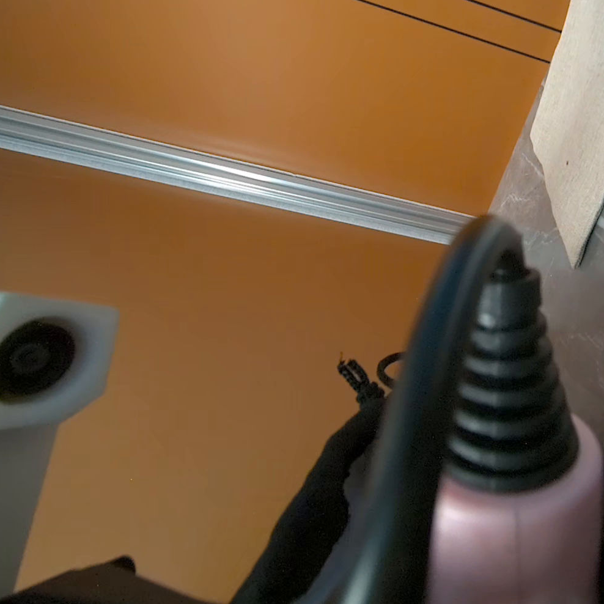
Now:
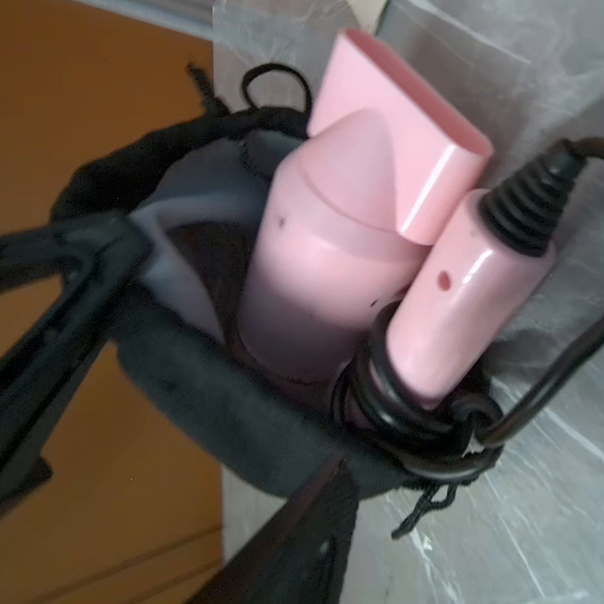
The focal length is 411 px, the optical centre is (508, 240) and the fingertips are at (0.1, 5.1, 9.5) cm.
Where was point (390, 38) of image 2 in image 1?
[592, 268]
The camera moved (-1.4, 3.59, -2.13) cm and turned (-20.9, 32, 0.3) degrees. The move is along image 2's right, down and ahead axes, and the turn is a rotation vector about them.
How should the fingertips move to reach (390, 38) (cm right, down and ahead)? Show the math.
In image 1: (592, 268)
Lens distortion: small, but non-square pixels can throw off triangulation
Depth by eye ≈ 22.3 cm
Right of the camera ≈ -6.3 cm
Down from the camera ≈ -10.2 cm
Offset = (right, down, depth) − fingertips = (-6.3, -10.2, 22.3) − (0.1, 5.1, 9.5) = (-6.4, -15.3, 12.8) cm
Is that point where the fingertips would close? no
